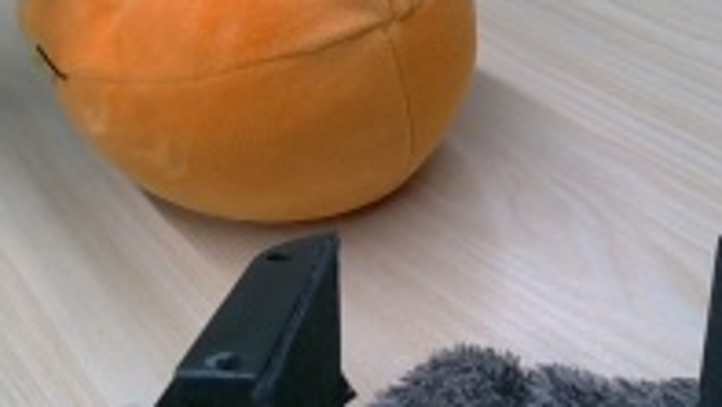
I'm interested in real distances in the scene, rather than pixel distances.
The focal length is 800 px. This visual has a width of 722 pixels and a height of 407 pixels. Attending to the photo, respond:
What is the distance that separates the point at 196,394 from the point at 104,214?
0.236 metres

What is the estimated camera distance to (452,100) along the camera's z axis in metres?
0.240

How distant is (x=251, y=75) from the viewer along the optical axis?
21.1cm

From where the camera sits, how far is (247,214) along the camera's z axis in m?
0.246

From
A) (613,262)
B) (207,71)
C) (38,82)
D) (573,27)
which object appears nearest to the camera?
(207,71)

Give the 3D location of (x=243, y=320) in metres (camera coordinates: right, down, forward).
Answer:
(-0.012, 0.012, 0.082)

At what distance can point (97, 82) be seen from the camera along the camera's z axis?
0.752ft

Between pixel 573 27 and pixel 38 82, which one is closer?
pixel 573 27

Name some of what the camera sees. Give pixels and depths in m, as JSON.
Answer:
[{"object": "plush", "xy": [258, 31], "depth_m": 0.208}]

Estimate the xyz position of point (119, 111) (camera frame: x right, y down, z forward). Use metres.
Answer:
(-0.065, -0.025, 0.228)

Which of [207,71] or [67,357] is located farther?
[67,357]

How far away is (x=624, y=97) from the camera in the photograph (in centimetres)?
29.5

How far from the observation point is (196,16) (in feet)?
0.692

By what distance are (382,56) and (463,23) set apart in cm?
3.5

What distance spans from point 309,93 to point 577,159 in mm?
107

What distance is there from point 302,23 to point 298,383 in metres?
0.141

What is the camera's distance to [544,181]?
26.6 centimetres

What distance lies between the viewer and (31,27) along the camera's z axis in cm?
25.8
